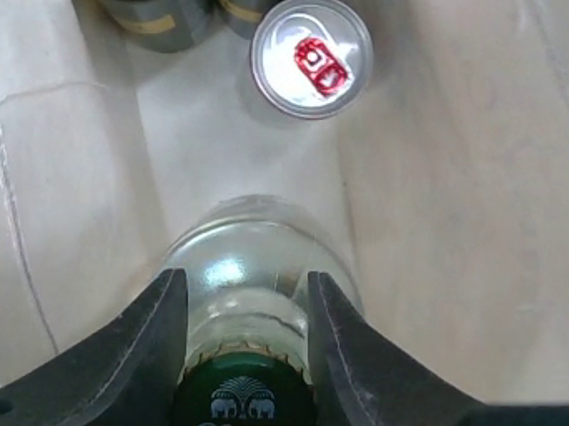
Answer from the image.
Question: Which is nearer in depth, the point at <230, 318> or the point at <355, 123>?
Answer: the point at <230, 318>

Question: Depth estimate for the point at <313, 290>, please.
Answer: around 12.8 cm

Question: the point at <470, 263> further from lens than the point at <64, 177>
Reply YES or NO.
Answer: YES

